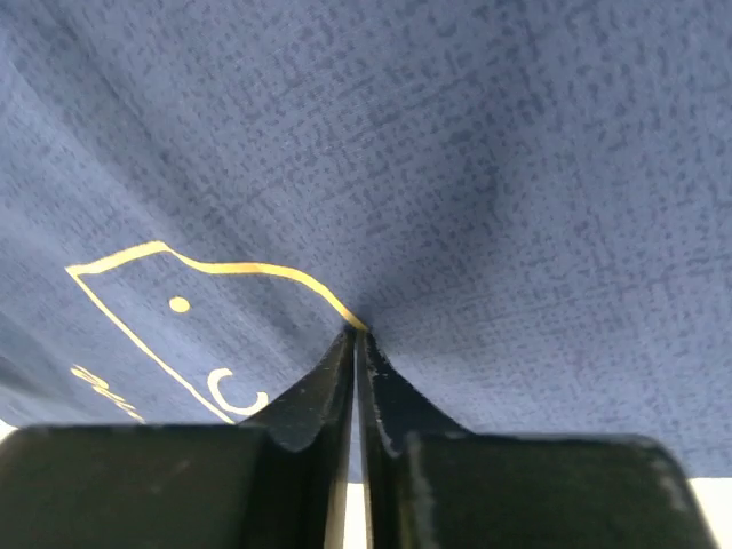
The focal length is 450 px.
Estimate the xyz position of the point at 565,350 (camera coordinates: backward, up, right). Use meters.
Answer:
(-0.121, -0.020, 0.054)

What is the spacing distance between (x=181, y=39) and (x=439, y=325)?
95 millimetres

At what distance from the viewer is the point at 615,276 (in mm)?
101

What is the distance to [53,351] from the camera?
23.7 cm

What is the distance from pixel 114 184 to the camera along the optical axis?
0.132 m

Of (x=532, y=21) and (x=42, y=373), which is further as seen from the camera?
(x=42, y=373)

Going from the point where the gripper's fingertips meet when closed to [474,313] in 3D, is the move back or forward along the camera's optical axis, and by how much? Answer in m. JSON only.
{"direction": "back", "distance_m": 0.027}

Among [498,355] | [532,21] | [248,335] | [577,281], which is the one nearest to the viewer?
[532,21]

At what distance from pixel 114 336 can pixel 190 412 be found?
5.8cm

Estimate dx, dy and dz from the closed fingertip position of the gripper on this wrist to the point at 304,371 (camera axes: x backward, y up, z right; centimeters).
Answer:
(-2.0, -1.5, -1.9)

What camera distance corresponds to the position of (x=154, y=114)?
4.31 inches

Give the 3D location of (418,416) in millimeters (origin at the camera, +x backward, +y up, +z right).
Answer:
(-81, -25, 9)

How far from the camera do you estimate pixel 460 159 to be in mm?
93

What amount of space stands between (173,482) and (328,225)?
8.9cm

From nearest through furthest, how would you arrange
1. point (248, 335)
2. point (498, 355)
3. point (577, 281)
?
point (577, 281) → point (498, 355) → point (248, 335)

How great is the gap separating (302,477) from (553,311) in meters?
0.087

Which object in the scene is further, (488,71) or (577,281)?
(577,281)

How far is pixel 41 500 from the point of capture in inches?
1.20

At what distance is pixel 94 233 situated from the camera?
15.2cm

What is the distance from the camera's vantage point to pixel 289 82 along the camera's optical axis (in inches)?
3.66

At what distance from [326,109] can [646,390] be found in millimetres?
112

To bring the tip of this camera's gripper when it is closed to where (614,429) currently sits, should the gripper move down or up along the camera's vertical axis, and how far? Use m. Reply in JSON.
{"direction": "down", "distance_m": 0.026}

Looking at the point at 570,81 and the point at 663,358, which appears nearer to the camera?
the point at 570,81

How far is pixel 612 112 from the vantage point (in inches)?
3.12

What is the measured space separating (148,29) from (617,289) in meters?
0.119

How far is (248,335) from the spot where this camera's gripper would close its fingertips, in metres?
0.043

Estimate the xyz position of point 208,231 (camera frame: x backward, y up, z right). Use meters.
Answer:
(-0.132, 0.014, -0.047)
